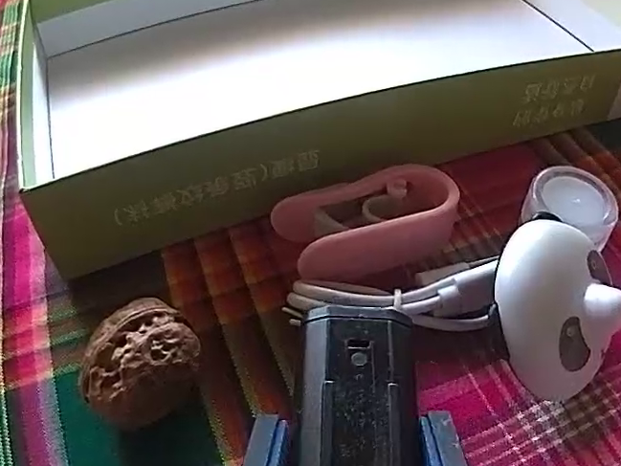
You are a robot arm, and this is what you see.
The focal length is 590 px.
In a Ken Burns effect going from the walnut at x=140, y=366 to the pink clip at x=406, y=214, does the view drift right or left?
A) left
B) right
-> B
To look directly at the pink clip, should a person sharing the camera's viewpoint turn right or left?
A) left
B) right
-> B
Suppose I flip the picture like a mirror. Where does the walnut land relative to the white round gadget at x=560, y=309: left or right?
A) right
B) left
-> A
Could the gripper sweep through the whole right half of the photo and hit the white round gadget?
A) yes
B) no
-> A
